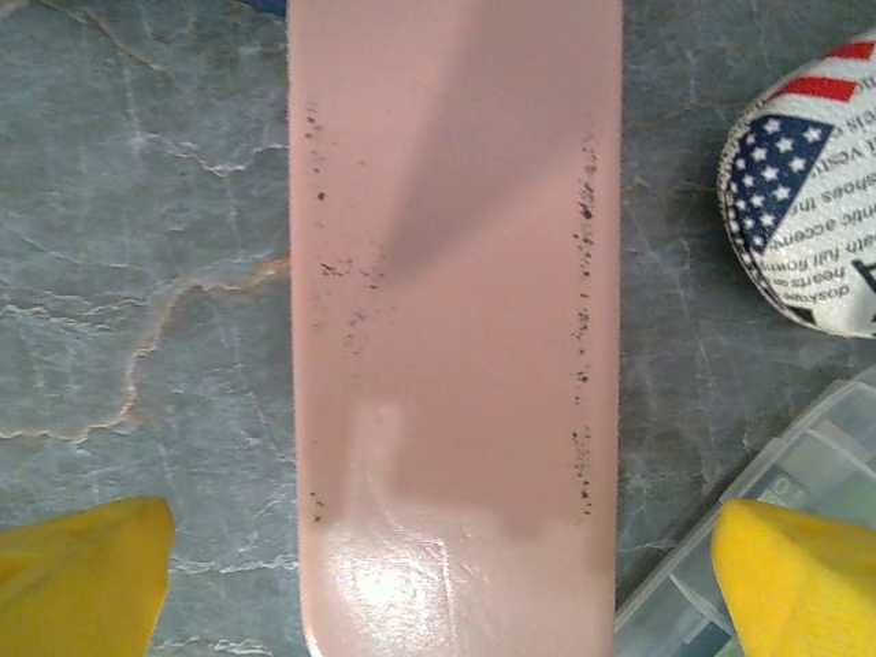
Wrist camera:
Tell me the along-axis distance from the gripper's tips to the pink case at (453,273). Roughly 3 centimetres.
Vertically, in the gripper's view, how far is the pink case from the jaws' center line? Up: 4 centimetres.
